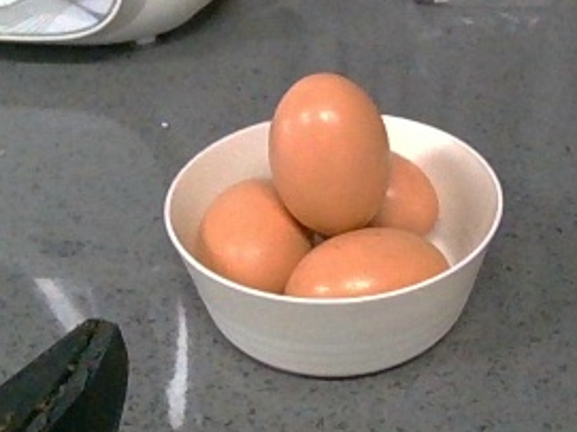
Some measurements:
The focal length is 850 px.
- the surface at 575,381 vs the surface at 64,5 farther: The surface at 64,5.
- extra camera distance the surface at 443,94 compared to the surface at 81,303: 12.7 centimetres.
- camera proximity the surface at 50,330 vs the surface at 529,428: The surface at 529,428.
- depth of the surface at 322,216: 29.3 centimetres.
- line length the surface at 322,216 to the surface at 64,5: 25.9 centimetres.
